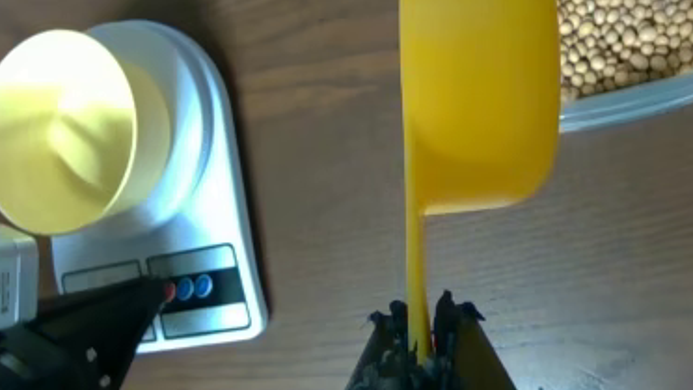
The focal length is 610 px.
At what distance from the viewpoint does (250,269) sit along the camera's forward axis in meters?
0.392

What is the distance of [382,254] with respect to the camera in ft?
1.231

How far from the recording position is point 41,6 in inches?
18.89

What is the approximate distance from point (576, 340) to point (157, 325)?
0.878 feet

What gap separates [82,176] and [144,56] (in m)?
0.090

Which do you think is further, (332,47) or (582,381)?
(332,47)

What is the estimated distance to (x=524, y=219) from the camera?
1.118ft

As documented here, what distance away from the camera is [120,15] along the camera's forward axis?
1.478 feet

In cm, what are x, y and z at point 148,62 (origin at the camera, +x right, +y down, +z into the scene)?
(-12.4, -8.4, 38.9)

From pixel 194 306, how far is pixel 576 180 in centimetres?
25.2

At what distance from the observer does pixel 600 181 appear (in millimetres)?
324

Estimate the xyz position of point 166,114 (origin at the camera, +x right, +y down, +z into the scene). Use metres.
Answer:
(-0.108, -0.050, 0.379)

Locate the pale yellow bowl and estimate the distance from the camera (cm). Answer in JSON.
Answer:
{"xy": [56, 129], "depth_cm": 41.4}

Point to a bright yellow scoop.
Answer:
(475, 71)

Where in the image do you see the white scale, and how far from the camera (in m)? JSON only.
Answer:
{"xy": [207, 116], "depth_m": 0.388}

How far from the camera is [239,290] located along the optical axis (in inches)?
15.52

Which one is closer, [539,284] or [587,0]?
[587,0]

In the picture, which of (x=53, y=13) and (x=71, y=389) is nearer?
(x=71, y=389)

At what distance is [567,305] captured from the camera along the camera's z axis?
0.333 m

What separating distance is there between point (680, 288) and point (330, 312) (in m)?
0.205
